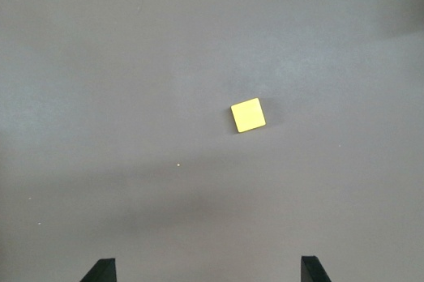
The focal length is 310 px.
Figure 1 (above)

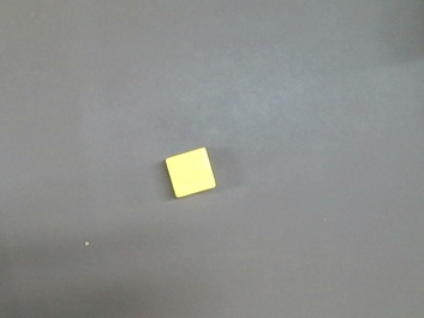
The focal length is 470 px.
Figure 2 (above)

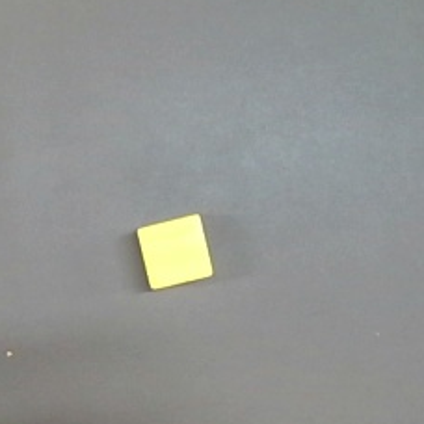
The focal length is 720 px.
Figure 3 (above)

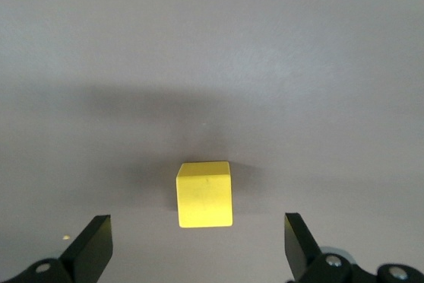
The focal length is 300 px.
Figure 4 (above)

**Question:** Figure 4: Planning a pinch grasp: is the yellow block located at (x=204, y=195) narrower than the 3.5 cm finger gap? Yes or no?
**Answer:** no

